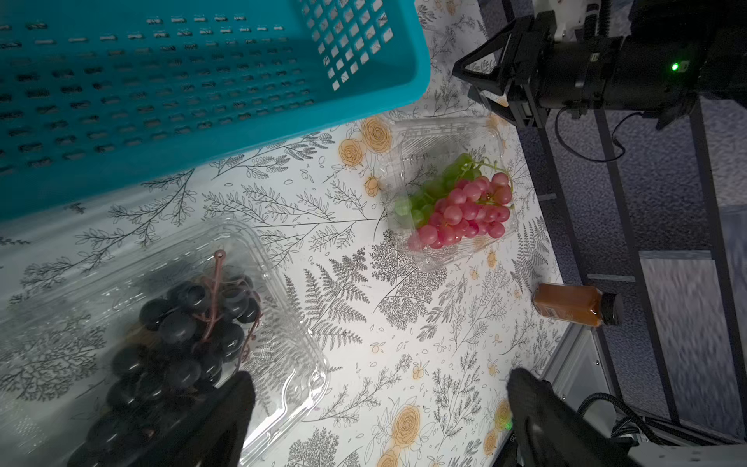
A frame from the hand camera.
(1) If the two vertical halves of the frame changed places, would the lid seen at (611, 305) be found to the right of the centre line?
Solution: No
(2) Suppose the picture were reflected as in a mirror. Where would the gripper sit relative to the lid, left or right?
Solution: Right
